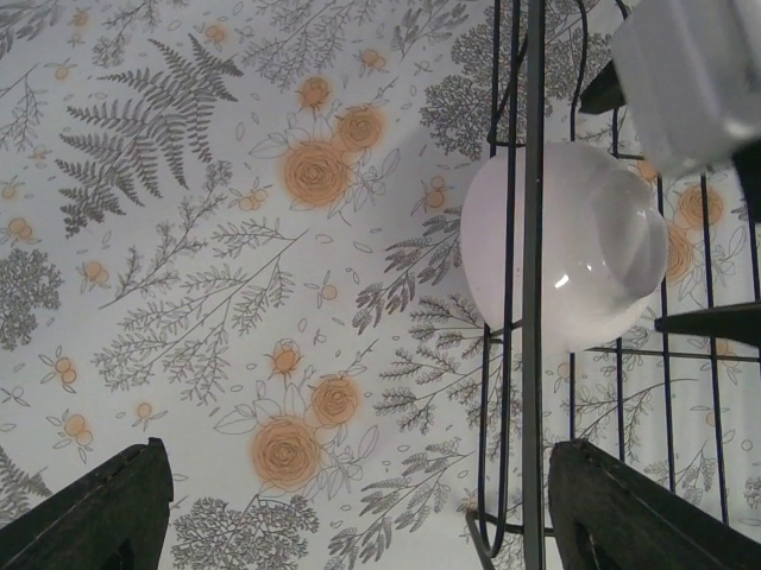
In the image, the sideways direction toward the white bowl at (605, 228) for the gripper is right.
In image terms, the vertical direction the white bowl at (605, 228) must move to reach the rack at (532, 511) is down.
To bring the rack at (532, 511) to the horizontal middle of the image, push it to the left.
